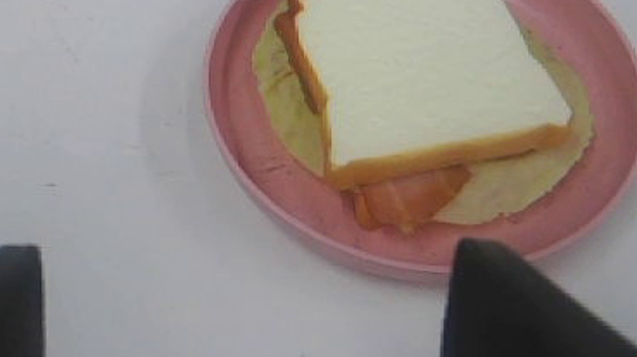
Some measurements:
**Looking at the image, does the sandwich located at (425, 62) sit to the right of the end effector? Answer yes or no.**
Yes

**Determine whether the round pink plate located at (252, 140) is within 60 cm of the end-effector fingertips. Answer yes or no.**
Yes

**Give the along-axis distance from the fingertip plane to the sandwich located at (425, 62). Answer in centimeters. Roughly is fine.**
Approx. 26 cm

